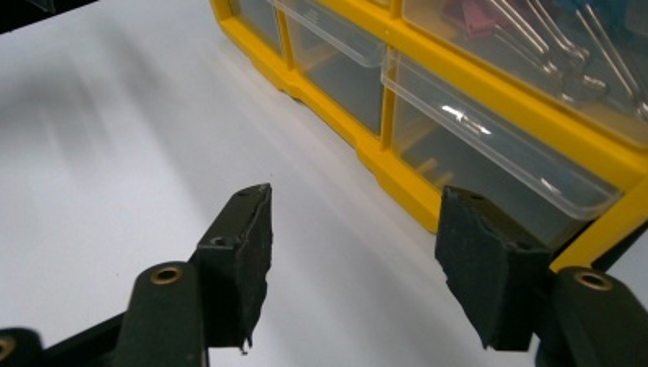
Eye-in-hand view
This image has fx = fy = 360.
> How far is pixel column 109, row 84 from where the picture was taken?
Roughly 36.8 centimeters.
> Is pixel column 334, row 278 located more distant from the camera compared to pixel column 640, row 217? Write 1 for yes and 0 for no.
1
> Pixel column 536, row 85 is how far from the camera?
Roughly 13.4 centimeters.
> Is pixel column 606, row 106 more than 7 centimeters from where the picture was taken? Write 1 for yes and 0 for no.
1
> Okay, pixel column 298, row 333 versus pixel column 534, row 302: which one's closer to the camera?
Pixel column 534, row 302.
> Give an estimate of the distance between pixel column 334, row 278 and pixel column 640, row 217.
Roughly 15.1 centimeters.
